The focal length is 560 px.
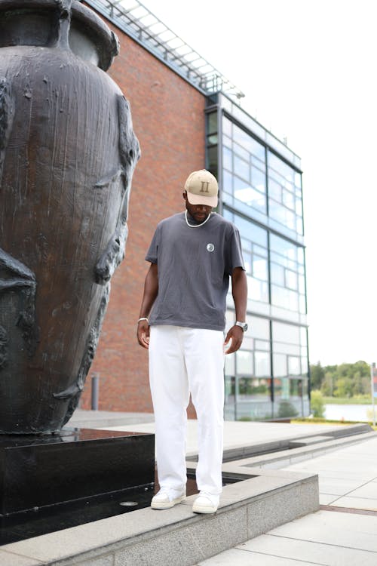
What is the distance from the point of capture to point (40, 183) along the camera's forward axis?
3.30 metres

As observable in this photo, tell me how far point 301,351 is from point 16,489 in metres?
20.8

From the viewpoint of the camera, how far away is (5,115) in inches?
130

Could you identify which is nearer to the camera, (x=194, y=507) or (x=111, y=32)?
(x=194, y=507)

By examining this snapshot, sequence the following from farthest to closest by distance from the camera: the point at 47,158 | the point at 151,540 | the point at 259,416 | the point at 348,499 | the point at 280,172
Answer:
the point at 280,172
the point at 259,416
the point at 348,499
the point at 47,158
the point at 151,540

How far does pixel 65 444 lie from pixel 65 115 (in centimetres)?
192

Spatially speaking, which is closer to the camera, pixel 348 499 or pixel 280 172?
pixel 348 499

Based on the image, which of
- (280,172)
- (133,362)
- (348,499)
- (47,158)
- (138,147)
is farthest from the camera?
(280,172)

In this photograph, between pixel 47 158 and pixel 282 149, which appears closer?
pixel 47 158

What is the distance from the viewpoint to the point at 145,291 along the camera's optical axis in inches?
124

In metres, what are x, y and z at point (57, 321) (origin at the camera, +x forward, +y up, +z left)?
(3.40, -0.23, 0.79)

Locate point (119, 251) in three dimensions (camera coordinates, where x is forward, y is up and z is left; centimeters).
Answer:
(372, 21, 45)

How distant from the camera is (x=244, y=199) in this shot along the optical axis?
20125 mm

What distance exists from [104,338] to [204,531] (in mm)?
11807

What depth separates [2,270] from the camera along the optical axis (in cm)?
324

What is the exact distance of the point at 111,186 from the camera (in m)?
3.61

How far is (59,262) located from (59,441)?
1035 mm

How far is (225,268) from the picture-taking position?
301 centimetres

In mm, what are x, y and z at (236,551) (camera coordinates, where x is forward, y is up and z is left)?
(2967, -1410, -252)

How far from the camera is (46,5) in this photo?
3.66 m

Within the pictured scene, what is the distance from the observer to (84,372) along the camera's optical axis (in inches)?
147

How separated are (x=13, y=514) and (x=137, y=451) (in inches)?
39.0

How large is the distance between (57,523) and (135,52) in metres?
16.2
